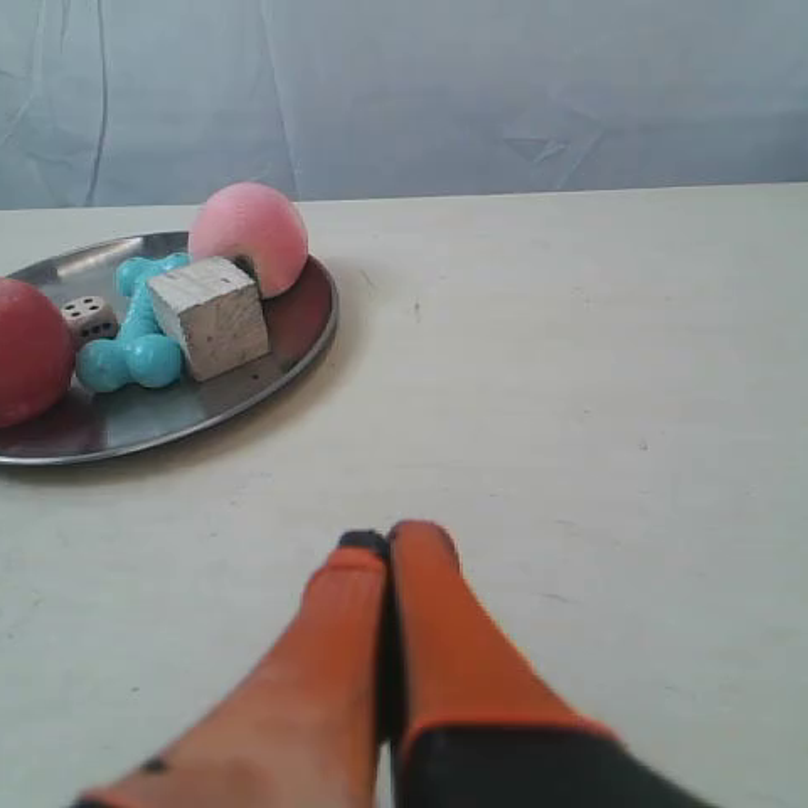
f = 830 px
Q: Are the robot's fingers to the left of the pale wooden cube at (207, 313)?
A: No.
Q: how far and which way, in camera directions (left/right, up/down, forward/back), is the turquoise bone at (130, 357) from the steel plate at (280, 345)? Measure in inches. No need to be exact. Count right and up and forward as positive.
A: -3, +0, -1
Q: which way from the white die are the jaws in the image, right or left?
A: right
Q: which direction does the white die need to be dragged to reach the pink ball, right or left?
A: right
